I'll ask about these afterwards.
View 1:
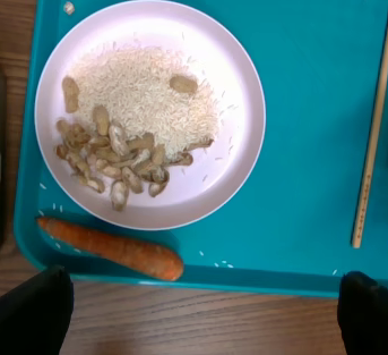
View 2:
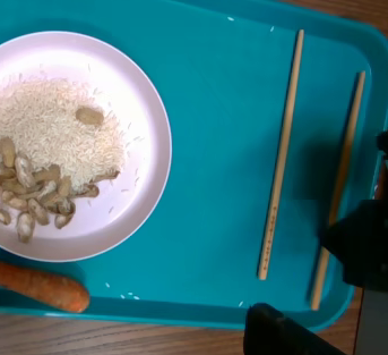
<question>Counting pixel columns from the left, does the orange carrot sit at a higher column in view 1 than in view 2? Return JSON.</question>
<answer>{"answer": "yes"}</answer>
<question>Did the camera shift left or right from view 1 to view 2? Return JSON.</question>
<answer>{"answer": "right"}</answer>
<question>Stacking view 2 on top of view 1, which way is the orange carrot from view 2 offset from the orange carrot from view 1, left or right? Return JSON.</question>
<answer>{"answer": "left"}</answer>
